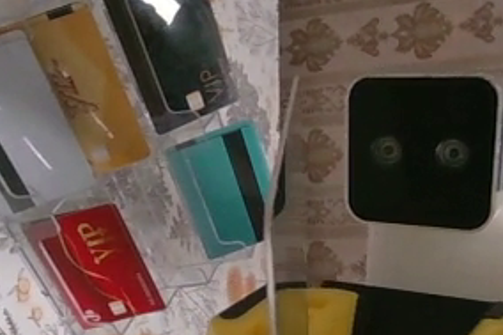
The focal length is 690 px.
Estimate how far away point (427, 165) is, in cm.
18.7
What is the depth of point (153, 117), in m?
0.394
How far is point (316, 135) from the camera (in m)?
0.868
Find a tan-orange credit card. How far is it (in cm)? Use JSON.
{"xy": [68, 39], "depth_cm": 33.8}
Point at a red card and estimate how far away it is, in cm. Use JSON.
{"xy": [87, 247], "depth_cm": 40.3}
